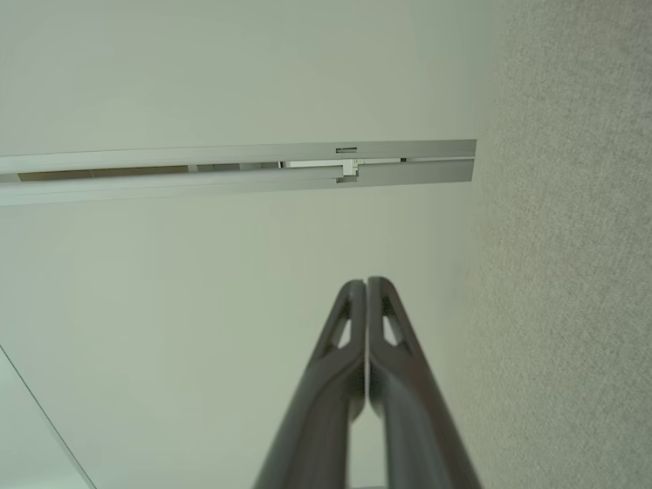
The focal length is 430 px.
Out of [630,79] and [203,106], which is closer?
[630,79]

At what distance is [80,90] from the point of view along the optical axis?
27.27 inches

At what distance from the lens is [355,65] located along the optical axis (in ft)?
2.15

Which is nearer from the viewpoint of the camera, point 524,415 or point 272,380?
point 524,415

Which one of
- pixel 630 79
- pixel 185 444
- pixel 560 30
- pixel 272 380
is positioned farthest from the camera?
pixel 185 444

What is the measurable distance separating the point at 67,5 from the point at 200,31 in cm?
19.0

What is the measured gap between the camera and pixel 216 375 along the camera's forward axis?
3.246 ft

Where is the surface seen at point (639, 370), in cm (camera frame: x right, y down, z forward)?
(13.6, 5.5, 17.5)

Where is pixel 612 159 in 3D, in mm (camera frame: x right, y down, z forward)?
(132, -39, 190)

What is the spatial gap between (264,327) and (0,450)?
863 millimetres

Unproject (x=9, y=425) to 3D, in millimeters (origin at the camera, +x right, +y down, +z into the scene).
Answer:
(-800, 458, 1102)

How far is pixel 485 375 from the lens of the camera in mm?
368

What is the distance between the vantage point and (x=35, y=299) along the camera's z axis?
89.2 cm

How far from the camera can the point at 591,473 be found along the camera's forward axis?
0.695 feet

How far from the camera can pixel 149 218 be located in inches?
31.26

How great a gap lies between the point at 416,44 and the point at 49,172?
64.5cm

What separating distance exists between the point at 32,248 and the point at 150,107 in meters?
0.38

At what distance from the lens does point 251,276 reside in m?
0.85

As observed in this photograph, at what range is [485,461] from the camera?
376 millimetres

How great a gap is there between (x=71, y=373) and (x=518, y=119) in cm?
107.3

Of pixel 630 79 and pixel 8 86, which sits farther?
pixel 8 86

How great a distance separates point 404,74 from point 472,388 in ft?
1.55

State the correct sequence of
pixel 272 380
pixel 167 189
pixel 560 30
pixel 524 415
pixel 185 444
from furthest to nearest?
pixel 185 444, pixel 272 380, pixel 167 189, pixel 524 415, pixel 560 30
